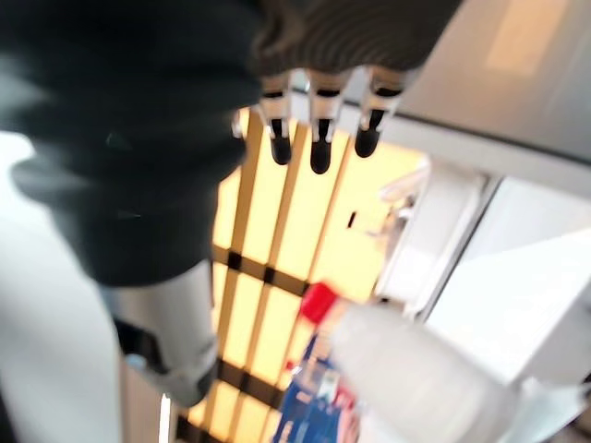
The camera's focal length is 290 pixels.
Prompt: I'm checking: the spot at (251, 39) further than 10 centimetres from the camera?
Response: nope

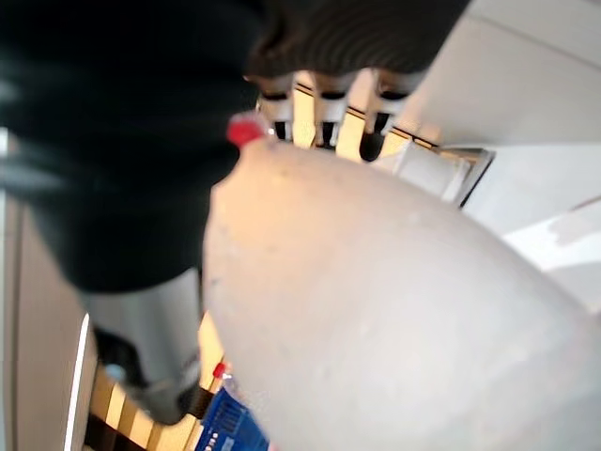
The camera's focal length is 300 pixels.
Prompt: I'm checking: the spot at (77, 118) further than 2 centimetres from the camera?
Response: yep

